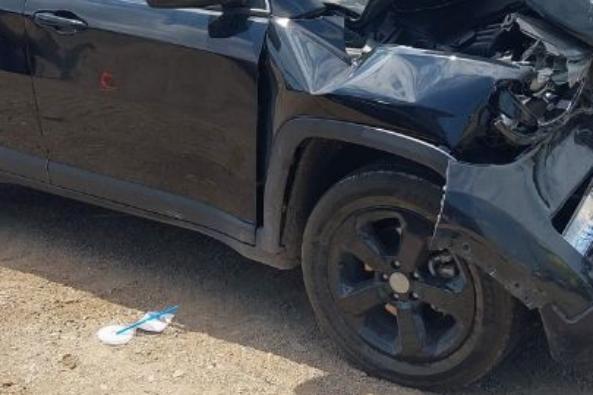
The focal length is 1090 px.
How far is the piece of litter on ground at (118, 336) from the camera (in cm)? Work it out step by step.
Endpoints: (96, 336), (135, 334)
Real size ≈ 15.7 cm
Size in pixels = √((135 − 96)² + (336 − 334)²) = 39 px
Distance from the camera = focal length × real size ÷ size in pixels = 1090 × 15.7 ÷ 39 = 438.8 cm
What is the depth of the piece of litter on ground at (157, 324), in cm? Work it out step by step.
Endpoints: (138, 323), (172, 323)
Real size ≈ 13.5 cm
Size in pixels = 172 − 138 = 34 px
Distance from the camera = focal length × real size ÷ size in pixels = 1090 × 13.5 ÷ 34 = 432.8 cm
